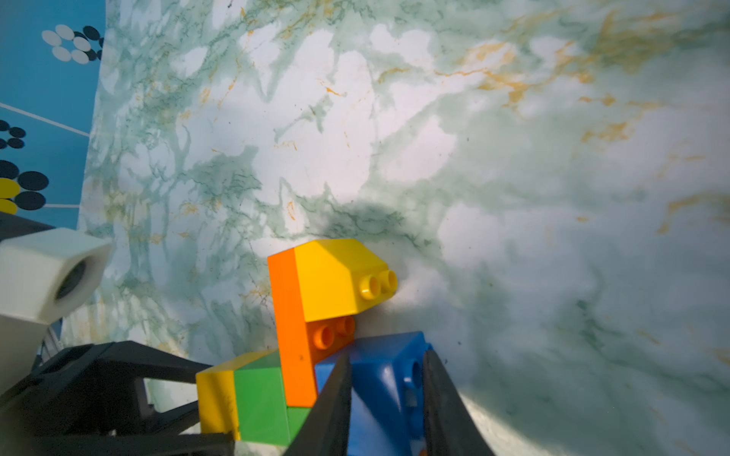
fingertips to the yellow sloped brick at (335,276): 36 millimetres
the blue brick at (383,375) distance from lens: 86 millimetres
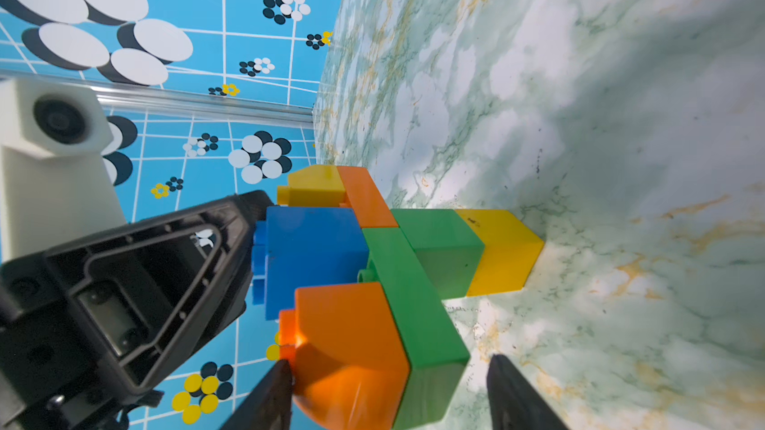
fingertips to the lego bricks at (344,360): 24 millimetres
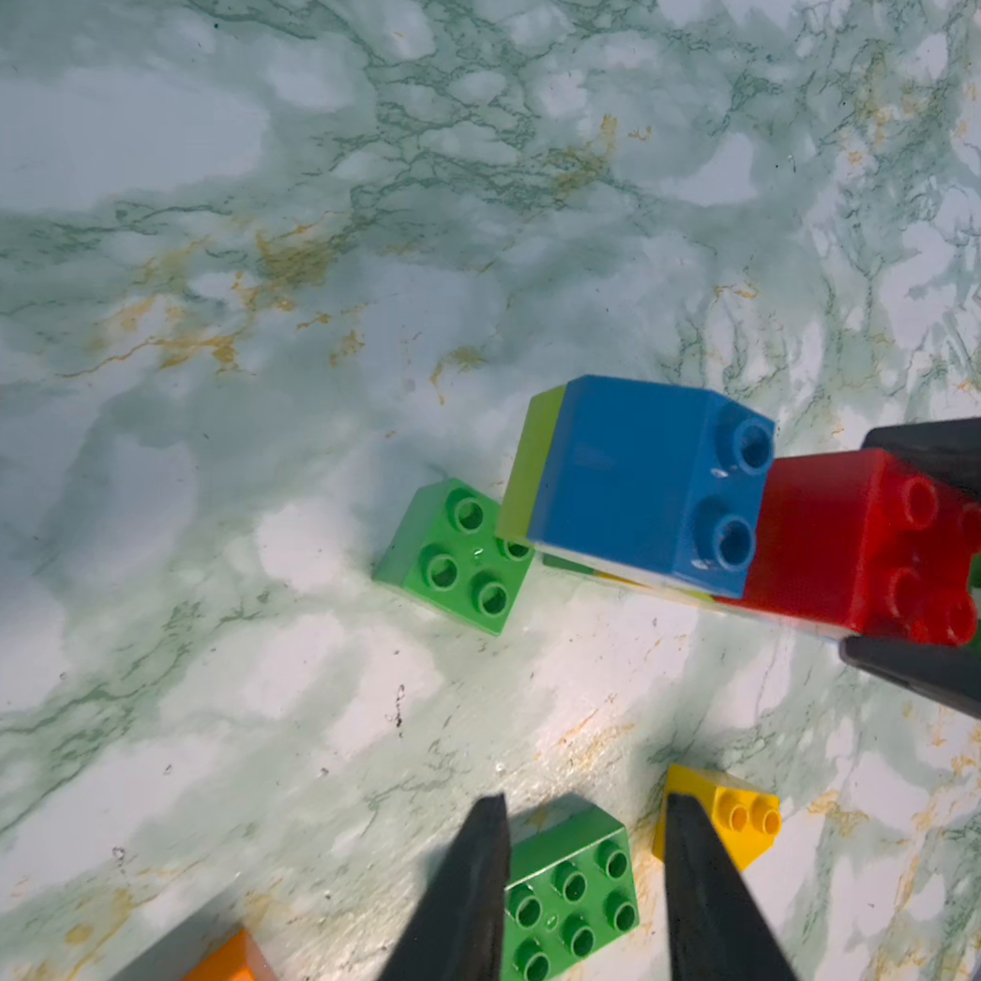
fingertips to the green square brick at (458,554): 90 millimetres
